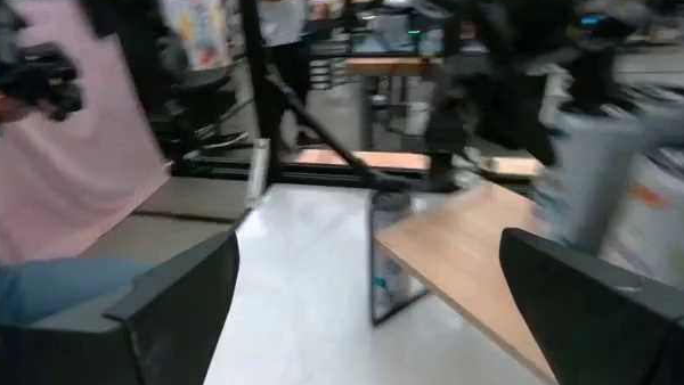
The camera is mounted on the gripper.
Compute the depth of the point at (436, 352) in camera coordinates.
=> 0.45 m
Verify: the point at (83, 369) has smaller depth from the camera than the point at (187, 216).
=> yep
What's the depth of the point at (117, 170) in this frame?
=> 2.36 m
Where along the depth axis is the point at (78, 235), counting from the camera?
=> 2.14 m
